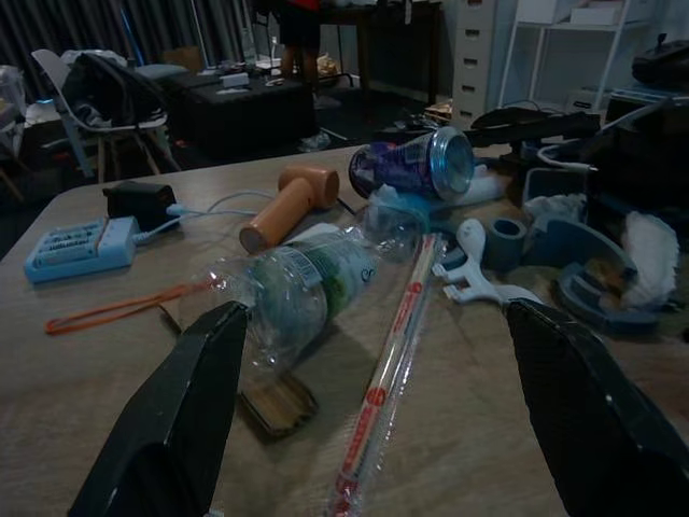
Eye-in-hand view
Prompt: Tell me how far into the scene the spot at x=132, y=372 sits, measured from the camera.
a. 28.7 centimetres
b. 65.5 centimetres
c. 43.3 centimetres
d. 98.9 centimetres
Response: a. 28.7 centimetres

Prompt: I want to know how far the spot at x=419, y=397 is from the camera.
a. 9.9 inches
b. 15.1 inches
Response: a. 9.9 inches

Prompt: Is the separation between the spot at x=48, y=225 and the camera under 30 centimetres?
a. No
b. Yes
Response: a. No

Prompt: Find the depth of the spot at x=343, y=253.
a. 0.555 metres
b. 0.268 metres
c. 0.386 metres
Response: b. 0.268 metres

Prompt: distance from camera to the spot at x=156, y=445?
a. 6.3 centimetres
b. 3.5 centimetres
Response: a. 6.3 centimetres

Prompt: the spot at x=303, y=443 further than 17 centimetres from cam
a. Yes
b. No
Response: a. Yes

